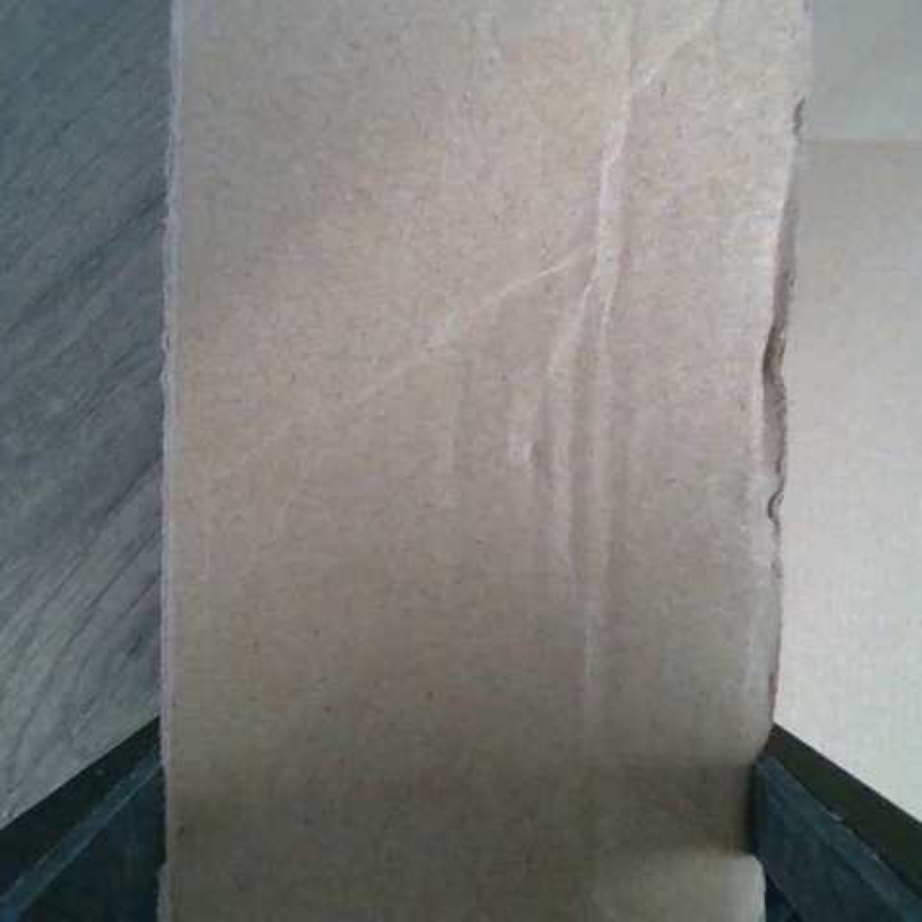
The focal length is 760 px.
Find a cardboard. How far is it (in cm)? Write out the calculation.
Pixel: (477, 279)
Endpoints: (168, 455), (781, 465)
Apparent size = √((781 - 168)² + (465 - 455)²) = 613 px
Physical size ≈ 5.6 cm
Depth = focal length × physical size / apparent size = 760 × 5.6 / 613 = 6.9 cm
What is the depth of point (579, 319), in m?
0.067
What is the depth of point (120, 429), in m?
0.254
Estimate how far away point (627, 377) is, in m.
0.067
